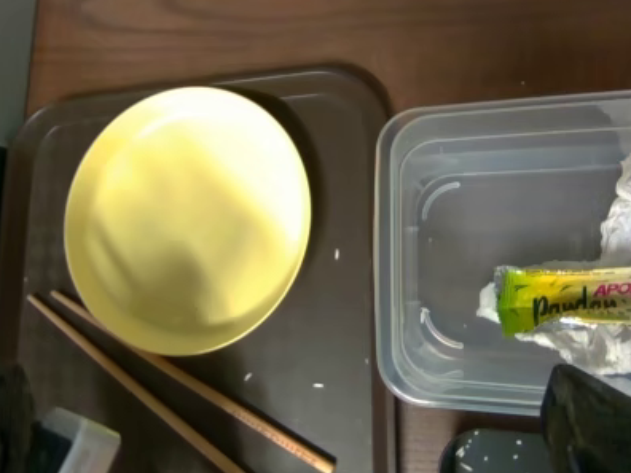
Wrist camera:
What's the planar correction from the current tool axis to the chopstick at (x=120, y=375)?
left: 0.116m, down: 0.183m
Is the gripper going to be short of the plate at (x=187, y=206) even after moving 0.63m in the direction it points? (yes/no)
no
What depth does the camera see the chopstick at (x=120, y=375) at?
about 0.369m
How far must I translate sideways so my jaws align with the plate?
left: 0.069m
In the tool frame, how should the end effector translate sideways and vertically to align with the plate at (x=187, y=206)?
left: 0.069m, down: 0.076m
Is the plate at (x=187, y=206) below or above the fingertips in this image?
above
